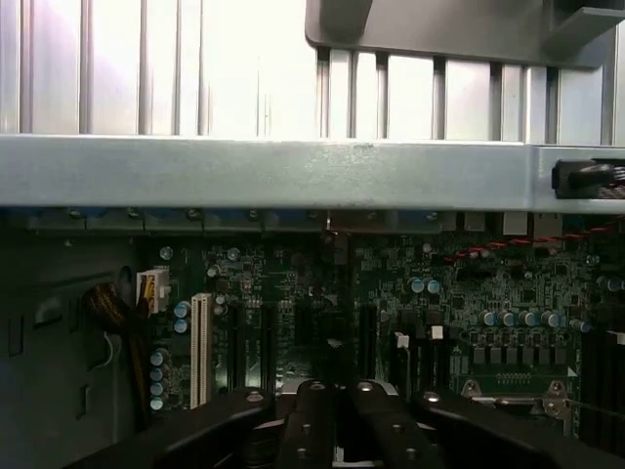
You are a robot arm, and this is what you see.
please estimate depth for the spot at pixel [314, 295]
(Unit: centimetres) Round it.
It's about 24 centimetres away.
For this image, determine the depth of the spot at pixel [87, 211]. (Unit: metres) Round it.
Approximately 0.12 metres.
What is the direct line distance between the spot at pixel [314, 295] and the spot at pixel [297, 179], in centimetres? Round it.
The distance is about 16 centimetres.
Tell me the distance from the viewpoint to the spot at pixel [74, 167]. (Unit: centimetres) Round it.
The depth is 9 centimetres.
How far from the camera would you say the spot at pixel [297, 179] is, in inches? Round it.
Roughly 4 inches from the viewpoint.
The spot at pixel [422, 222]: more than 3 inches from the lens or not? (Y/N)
Y.
